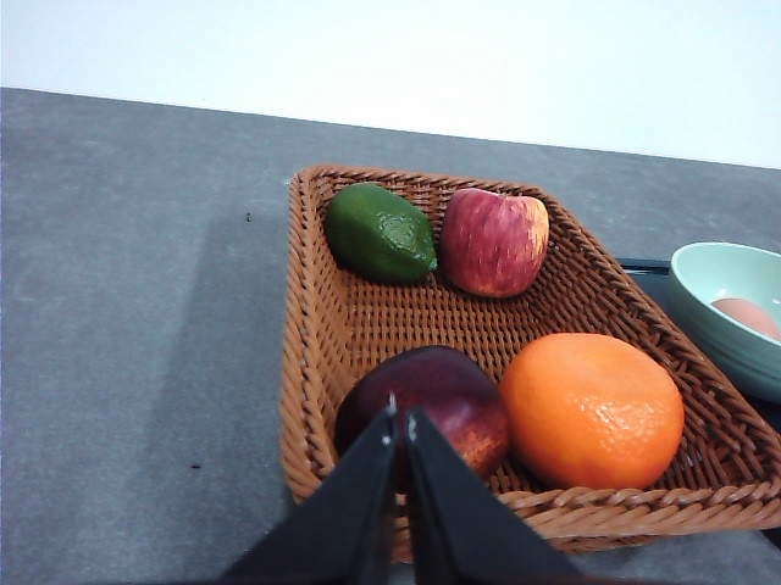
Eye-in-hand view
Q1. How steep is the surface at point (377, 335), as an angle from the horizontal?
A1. 1 deg

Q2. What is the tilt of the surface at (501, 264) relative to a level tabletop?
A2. 80 deg

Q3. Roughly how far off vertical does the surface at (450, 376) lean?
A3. 81 deg

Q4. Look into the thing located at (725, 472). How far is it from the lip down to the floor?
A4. 56 millimeters

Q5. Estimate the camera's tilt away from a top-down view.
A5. 58 deg

